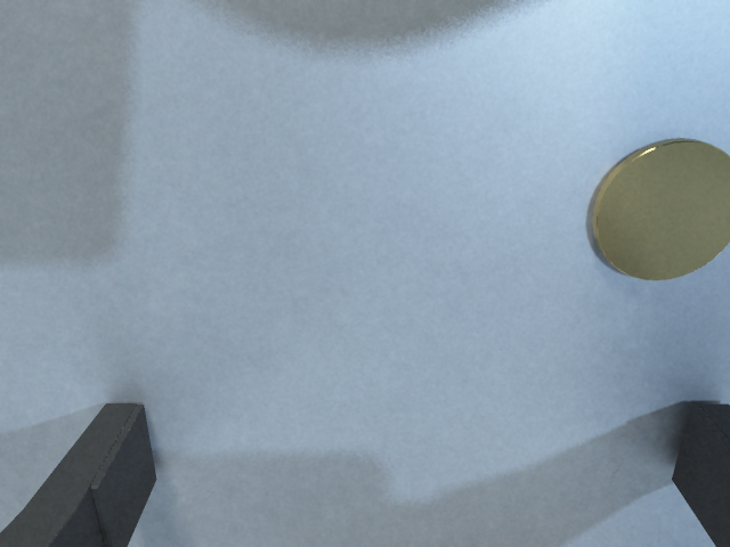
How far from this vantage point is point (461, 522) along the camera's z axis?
12.1 cm

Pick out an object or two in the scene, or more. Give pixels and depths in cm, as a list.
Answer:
- coin [665, 210]: 9.1 cm

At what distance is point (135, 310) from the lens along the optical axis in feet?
0.33

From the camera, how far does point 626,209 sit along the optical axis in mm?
91

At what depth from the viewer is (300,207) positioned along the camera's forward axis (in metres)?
0.09

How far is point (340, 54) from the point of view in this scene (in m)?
0.08

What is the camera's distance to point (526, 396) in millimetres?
108

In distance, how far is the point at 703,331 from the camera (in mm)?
103

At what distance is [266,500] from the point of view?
0.12 metres
